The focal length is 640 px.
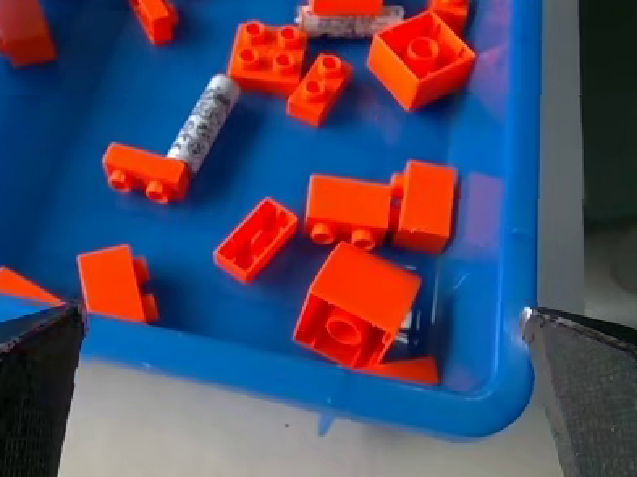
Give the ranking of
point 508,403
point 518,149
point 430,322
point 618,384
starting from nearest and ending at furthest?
point 618,384 < point 508,403 < point 518,149 < point 430,322

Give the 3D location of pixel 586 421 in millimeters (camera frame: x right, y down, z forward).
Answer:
(35, 24, 85)

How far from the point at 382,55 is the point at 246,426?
0.155m

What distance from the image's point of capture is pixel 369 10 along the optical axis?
0.905ft

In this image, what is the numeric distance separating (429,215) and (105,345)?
123 mm

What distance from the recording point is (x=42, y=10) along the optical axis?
276mm

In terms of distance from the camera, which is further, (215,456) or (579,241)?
(579,241)

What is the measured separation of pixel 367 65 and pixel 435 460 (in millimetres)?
160

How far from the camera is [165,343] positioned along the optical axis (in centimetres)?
16.0

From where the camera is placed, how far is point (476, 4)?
0.941ft

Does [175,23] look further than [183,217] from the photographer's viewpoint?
Yes

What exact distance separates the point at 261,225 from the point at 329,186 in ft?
0.092

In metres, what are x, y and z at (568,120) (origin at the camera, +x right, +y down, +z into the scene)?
(0.105, -0.049, 0.285)

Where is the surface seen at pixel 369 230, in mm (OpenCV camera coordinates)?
(17, -2, 228)

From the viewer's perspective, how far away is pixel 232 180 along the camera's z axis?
0.245 meters

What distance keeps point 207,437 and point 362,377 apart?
69mm

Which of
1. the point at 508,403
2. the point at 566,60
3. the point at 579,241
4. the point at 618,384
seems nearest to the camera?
the point at 618,384

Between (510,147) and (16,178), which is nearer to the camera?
(510,147)

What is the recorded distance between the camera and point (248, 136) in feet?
0.839

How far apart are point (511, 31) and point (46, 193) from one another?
6.90 inches

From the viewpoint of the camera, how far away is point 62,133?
246mm

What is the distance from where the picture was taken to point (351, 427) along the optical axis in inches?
8.27

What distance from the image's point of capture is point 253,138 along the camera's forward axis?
0.839ft
